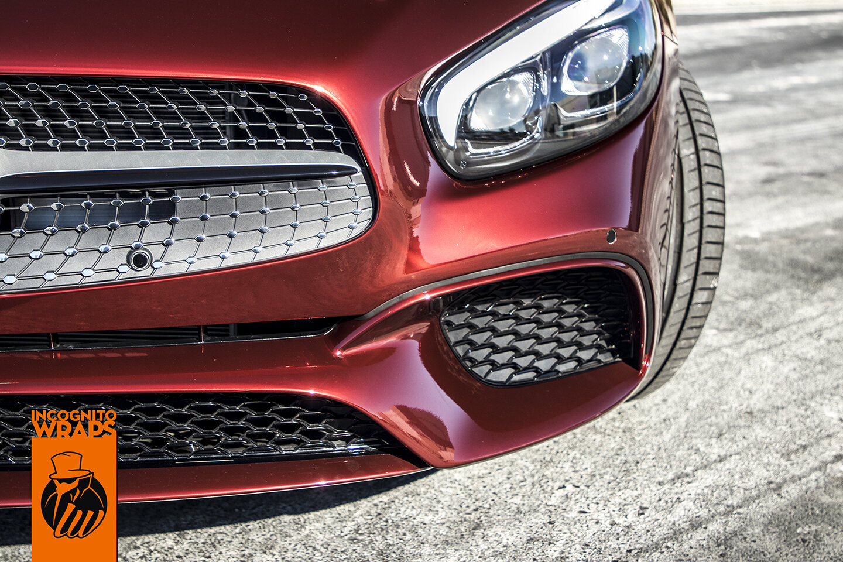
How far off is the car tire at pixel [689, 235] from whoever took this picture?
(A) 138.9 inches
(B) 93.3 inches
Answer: B
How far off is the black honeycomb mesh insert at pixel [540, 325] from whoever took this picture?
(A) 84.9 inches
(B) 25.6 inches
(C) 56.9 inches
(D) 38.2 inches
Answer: A
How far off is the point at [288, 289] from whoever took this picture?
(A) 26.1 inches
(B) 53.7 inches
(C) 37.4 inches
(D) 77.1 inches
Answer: D
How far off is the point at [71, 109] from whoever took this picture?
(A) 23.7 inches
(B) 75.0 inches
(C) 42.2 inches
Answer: B
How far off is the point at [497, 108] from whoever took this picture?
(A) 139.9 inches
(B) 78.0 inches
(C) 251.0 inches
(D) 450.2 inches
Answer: B
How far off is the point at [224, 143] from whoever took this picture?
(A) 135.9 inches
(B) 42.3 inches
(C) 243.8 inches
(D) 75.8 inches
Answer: D
